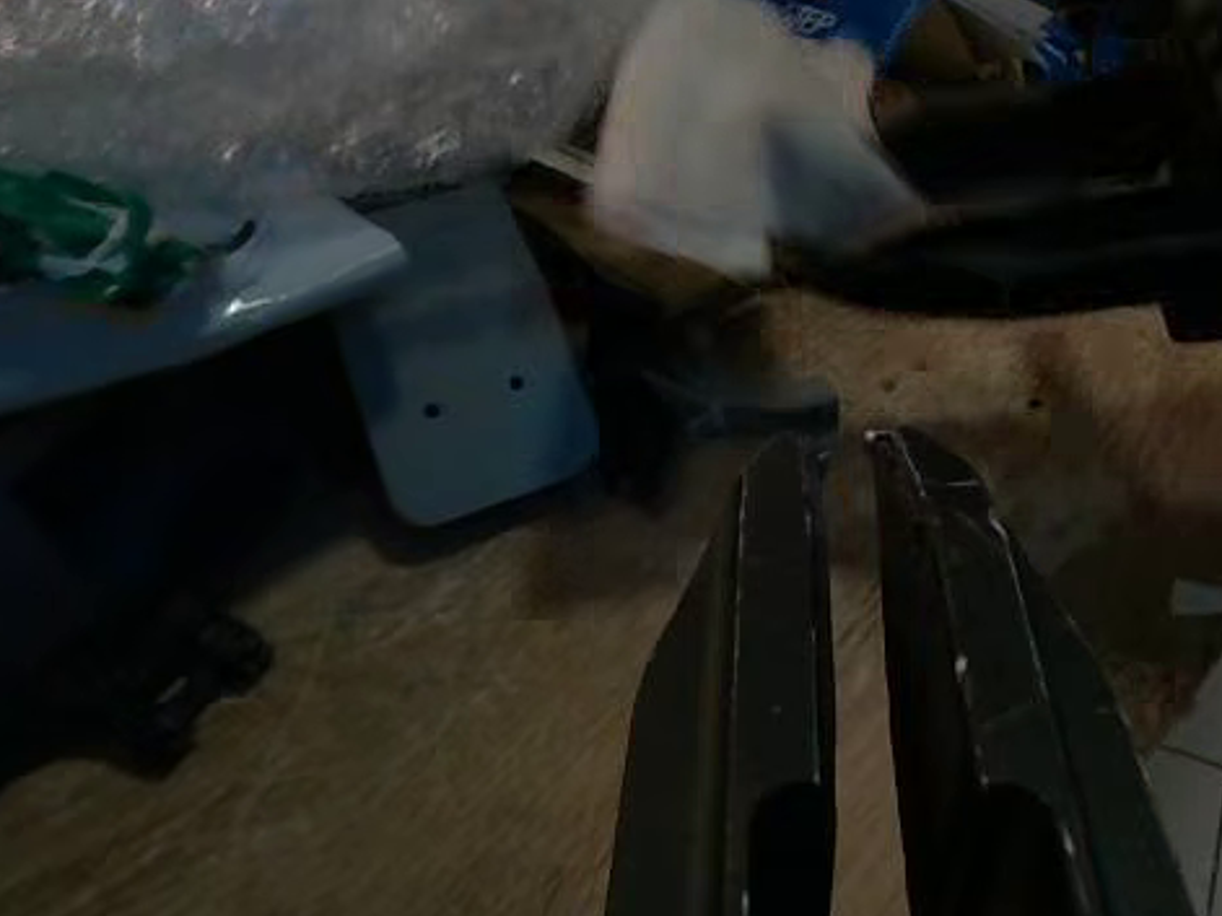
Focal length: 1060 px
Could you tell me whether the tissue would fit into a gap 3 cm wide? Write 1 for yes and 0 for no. 0
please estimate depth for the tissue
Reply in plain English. About 18.1 cm.
